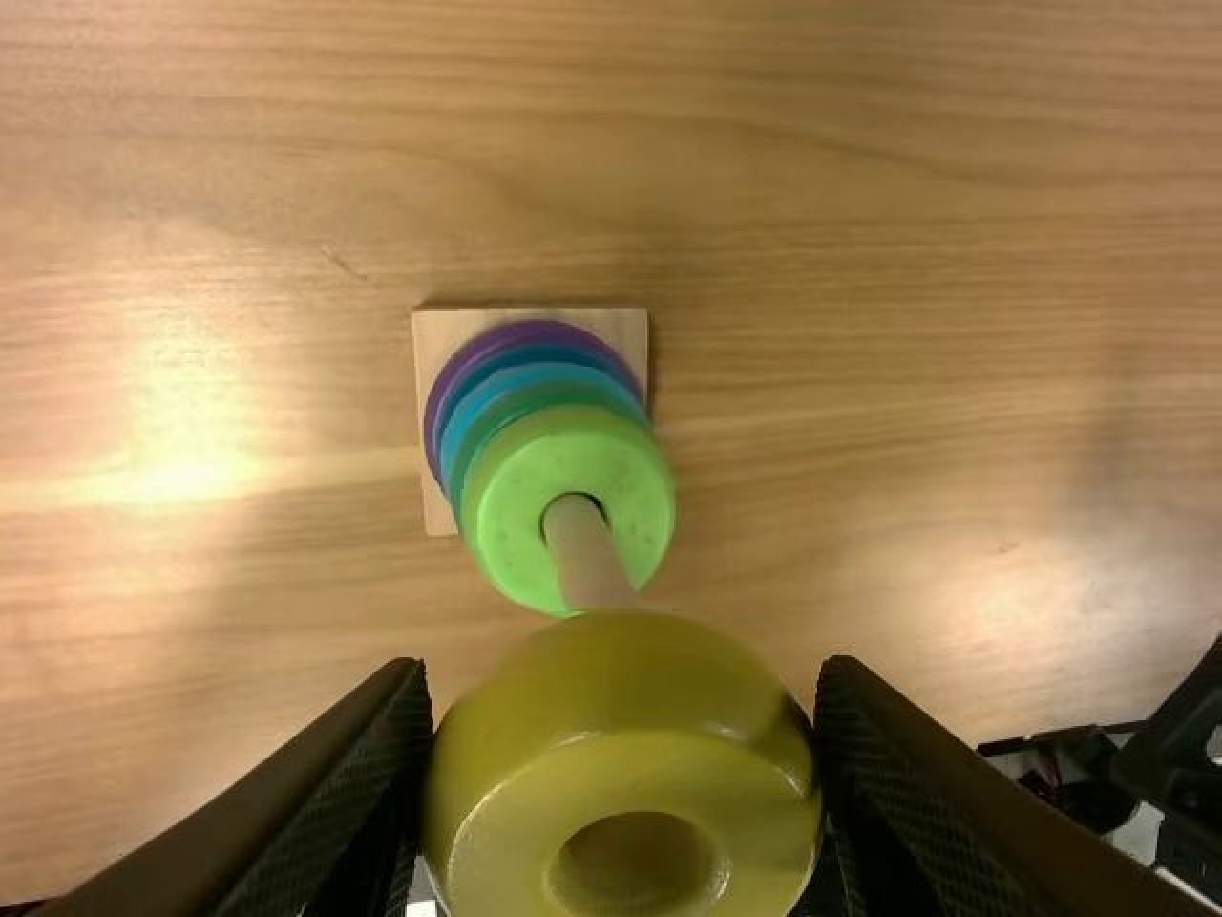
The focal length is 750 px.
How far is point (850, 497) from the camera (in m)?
0.34
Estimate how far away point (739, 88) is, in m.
0.27
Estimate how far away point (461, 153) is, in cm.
26.2
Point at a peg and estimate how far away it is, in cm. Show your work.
Position in the image: (589, 551)
Endpoints: (557, 568), (616, 544)
Apparent span = sqrt((616 - 557)^2 + (568 - 544)^2) = 64 px
True span ≈ 1.4 cm
Depth = focal length * true span / apparent span = 750 * 1.4 / 64 = 16.4 cm
